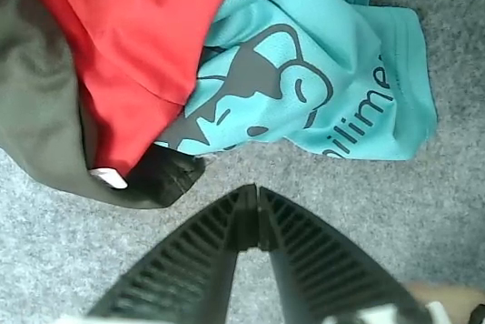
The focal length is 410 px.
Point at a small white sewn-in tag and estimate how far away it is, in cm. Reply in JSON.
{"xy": [107, 177], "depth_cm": 19.2}
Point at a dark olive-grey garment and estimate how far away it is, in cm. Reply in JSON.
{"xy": [33, 116], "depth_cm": 18.2}
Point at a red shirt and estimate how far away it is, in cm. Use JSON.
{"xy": [130, 15], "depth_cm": 17.8}
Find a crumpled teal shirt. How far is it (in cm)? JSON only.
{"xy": [306, 65], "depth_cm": 17.8}
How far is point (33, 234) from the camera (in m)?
0.272
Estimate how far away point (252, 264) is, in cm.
25.5
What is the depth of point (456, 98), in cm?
22.3
